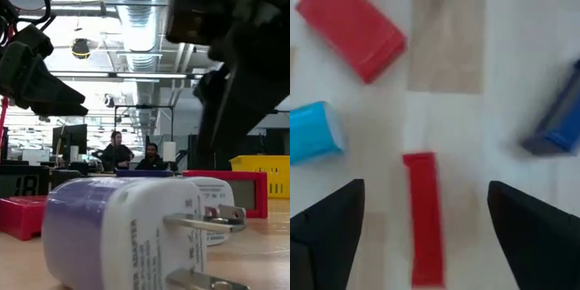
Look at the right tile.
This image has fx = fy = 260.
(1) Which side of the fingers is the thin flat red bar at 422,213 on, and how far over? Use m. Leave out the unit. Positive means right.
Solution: -0.002
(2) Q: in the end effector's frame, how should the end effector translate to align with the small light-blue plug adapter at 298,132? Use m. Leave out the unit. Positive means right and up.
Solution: (-0.063, +0.017)
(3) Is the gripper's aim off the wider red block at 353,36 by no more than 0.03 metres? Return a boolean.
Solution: False
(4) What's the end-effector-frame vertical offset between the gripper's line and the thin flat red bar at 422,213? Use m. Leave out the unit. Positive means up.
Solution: -0.014
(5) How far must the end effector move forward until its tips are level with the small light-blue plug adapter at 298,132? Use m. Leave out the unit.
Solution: 0.028
